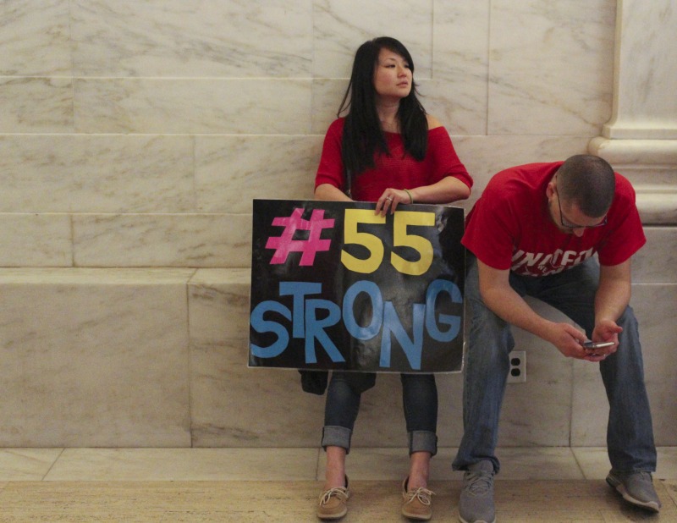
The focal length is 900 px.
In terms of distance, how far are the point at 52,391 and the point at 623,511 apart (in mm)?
1946

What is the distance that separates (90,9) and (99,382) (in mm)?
1334

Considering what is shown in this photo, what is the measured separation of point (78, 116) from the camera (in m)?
3.28

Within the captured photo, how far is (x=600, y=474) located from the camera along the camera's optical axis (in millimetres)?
2975

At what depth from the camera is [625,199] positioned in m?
2.58

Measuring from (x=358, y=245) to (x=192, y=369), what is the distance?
77 centimetres

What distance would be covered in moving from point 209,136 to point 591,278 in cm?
144

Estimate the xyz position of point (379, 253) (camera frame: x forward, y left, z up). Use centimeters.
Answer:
(286, -13, 3)

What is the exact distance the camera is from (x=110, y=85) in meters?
3.26

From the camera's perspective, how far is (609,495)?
282 centimetres

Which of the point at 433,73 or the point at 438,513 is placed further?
the point at 433,73

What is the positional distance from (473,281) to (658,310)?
0.76 metres

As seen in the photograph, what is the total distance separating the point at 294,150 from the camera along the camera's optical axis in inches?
130

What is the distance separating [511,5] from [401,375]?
137 cm

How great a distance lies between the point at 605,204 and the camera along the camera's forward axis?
7.82 feet

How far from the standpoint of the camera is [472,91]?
3250mm

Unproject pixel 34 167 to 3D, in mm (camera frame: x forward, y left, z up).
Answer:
(3305, 1123, 345)

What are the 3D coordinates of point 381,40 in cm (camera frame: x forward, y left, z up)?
(308, -15, 76)

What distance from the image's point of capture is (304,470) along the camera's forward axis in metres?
3.01
